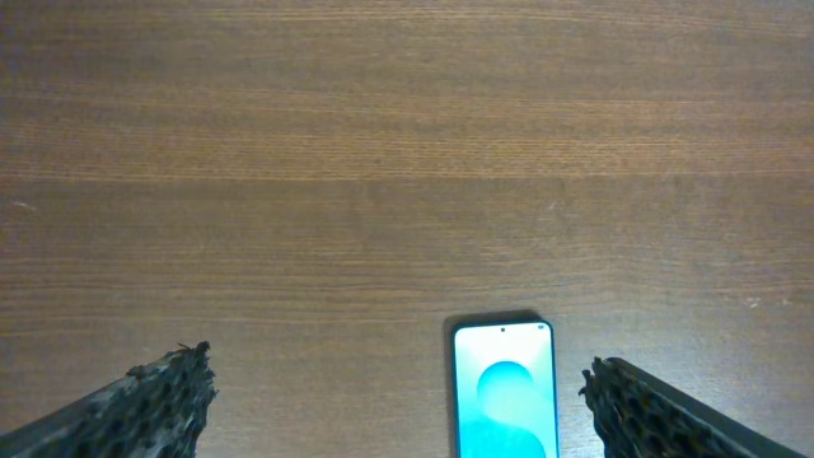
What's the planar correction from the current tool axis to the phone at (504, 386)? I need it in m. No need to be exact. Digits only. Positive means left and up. (-0.07, -0.16)
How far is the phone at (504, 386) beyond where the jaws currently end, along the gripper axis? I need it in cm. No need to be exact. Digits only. 15
